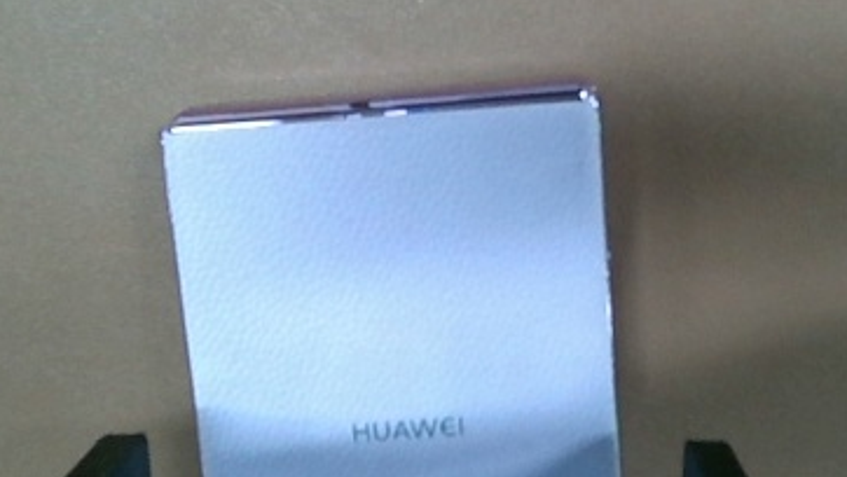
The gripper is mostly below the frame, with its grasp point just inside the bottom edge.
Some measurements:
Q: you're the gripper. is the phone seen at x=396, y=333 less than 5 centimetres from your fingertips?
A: Yes
